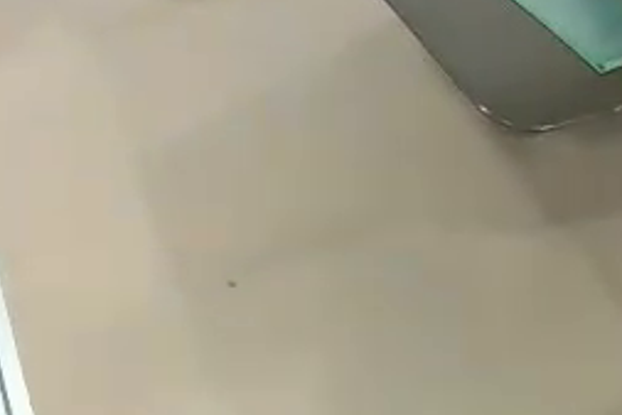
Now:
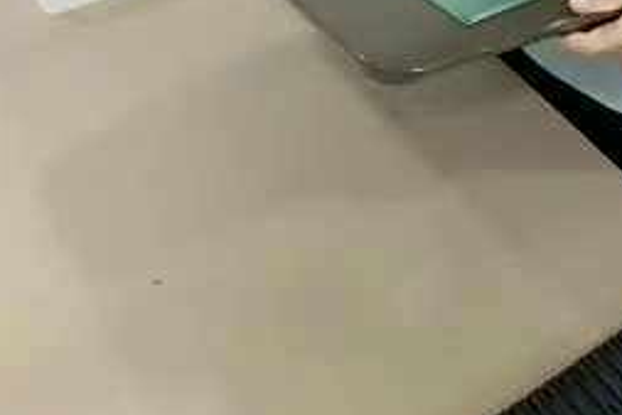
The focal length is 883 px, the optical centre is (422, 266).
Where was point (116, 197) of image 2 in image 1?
[199, 188]
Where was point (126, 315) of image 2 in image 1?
[197, 315]
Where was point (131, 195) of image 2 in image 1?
[215, 187]
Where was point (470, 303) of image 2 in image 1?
[557, 341]
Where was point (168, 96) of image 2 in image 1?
[263, 86]
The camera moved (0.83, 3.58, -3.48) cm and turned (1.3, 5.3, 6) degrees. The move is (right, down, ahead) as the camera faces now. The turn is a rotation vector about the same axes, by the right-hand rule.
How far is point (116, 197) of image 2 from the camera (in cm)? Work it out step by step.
Match in image 1: (199, 188)
Lens distortion: too large to triangulate
Estimated depth: about 77.1 cm
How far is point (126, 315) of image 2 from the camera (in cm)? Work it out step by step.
Match in image 1: (197, 315)
Lens distortion: too large to triangulate
Estimated depth: about 70.0 cm
